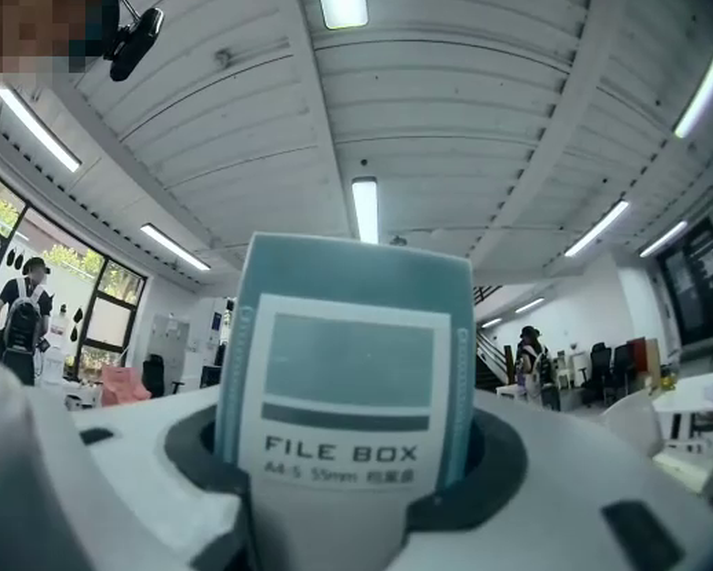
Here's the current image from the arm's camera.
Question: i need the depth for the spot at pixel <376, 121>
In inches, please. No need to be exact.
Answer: about 52 in

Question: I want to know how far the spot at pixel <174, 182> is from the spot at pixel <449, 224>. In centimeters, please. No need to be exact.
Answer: about 327 cm

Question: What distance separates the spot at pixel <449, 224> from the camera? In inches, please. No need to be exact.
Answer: about 98 in

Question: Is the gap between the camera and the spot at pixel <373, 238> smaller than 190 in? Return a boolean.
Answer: true

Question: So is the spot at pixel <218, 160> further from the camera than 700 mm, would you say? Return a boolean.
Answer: true

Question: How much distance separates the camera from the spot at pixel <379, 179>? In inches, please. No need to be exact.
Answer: about 73 in

